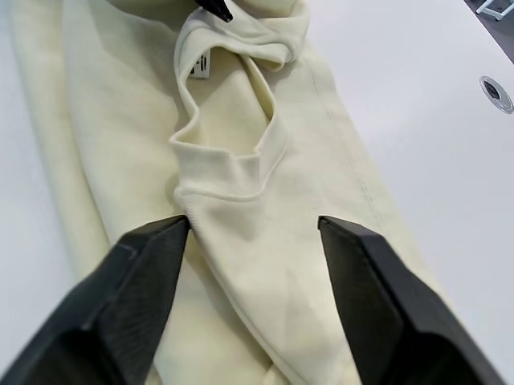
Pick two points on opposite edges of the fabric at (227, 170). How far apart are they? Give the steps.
Physical size ~ 18.8 cm
Edges: (69, 245), (346, 116)
Apparent size = sqrt((346 - 69)**2 + (245 - 116)**2) = 306 px
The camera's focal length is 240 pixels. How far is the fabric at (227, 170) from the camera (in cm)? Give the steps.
Distance = focal length * physical size / apparent size = 240 * 18.8 / 306 = 14.7 cm
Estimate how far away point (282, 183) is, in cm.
13.9
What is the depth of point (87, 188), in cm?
10.6
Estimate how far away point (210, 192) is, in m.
0.11
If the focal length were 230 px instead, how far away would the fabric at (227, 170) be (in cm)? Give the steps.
Distance = focal length * physical size / apparent size = 230 * 18.8 / 306 = 14.1 cm
